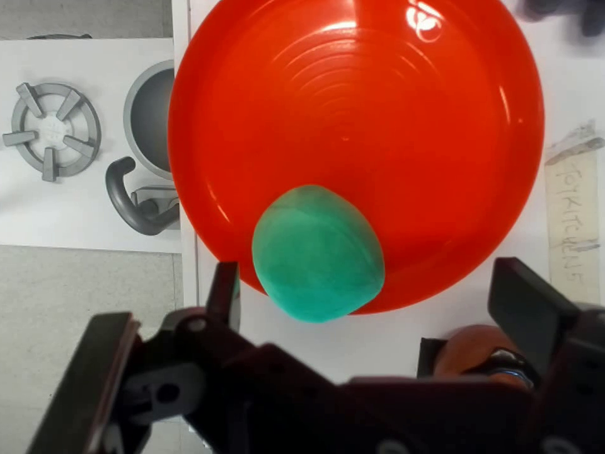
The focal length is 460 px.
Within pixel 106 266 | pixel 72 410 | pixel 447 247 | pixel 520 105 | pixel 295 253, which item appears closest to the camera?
pixel 72 410

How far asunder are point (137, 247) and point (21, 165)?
206mm

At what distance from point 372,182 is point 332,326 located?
0.288 feet

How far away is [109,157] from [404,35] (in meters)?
0.53

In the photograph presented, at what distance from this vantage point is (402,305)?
238 mm

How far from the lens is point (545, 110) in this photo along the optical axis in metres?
0.23

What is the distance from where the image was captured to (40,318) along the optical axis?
47.79 inches

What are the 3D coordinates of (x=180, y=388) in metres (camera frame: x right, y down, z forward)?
(-0.030, 0.040, 0.112)

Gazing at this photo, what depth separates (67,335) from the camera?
3.997 feet

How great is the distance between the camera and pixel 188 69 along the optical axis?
23.6 cm

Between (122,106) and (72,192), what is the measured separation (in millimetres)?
149

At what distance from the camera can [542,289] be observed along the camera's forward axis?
0.447ft

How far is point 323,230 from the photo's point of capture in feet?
0.65

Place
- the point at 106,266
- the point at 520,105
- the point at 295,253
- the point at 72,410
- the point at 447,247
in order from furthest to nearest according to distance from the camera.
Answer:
the point at 106,266 → the point at 447,247 → the point at 520,105 → the point at 295,253 → the point at 72,410

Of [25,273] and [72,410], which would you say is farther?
[25,273]

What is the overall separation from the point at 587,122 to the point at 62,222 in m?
0.66

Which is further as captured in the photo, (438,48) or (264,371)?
(438,48)

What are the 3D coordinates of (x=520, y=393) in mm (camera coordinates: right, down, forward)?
(44, 34, 96)

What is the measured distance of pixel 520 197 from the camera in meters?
0.22

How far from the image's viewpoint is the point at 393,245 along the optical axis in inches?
9.84

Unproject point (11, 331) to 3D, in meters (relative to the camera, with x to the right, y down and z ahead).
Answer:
(-0.796, 0.285, 1.231)

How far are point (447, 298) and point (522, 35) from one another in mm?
136

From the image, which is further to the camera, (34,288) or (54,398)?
(34,288)
